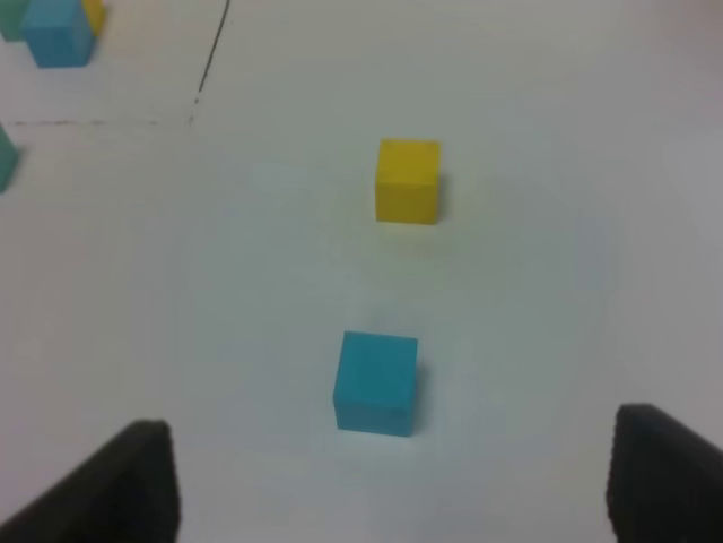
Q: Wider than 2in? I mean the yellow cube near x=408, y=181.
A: No
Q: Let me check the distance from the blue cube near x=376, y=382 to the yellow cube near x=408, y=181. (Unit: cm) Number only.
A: 14.5
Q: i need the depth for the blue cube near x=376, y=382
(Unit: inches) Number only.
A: 13.4
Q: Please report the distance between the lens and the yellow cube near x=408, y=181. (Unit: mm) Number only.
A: 429
